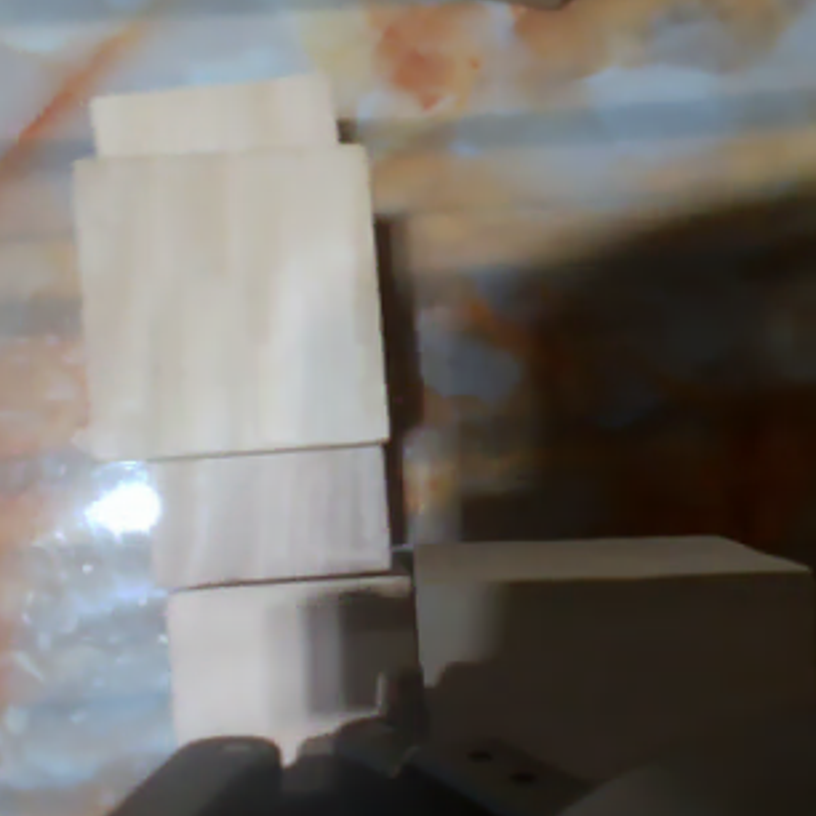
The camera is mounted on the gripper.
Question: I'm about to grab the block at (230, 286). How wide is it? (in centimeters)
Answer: 5.7 cm

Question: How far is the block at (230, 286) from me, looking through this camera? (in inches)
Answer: 9.4 in

